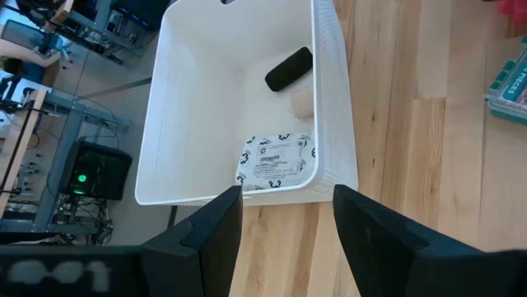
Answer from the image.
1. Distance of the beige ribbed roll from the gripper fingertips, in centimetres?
43.2 centimetres
